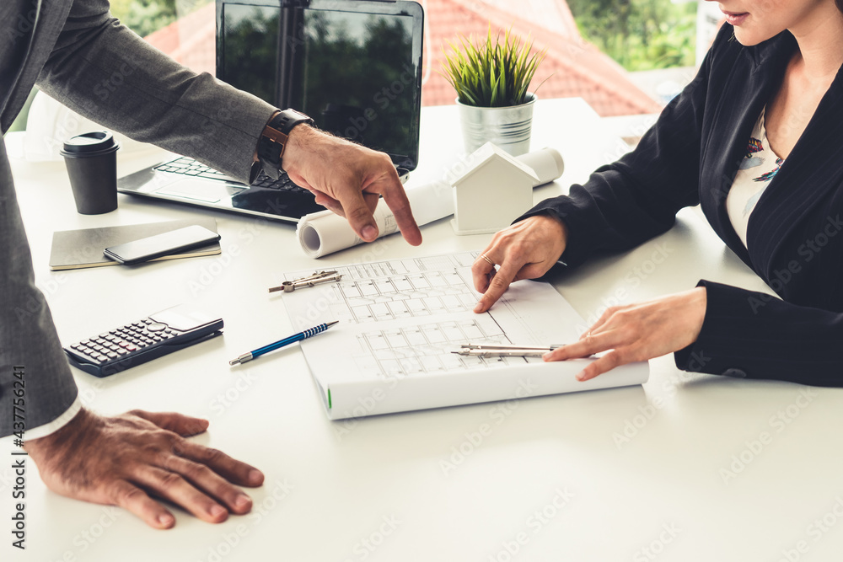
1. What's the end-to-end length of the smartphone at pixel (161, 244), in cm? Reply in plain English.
At its longest, the smartphone at pixel (161, 244) measures roughly 15.6 centimeters.
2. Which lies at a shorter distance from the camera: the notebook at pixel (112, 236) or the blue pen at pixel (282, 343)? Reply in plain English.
From the camera's viewpoint, the closer of the notebook at pixel (112, 236) and the blue pen at pixel (282, 343) is the blue pen.
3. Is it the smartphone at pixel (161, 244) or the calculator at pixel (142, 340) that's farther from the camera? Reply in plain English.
Between the calculator at pixel (142, 340) and the smartphone at pixel (161, 244), the one that lies farther from the camera is the smartphone.
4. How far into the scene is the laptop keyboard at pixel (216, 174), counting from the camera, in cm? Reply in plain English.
The laptop keyboard at pixel (216, 174) is at a depth of 186.2 centimeters.
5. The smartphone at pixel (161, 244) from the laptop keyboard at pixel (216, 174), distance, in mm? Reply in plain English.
The smartphone at pixel (161, 244) and the laptop keyboard at pixel (216, 174) are 269 millimeters apart.
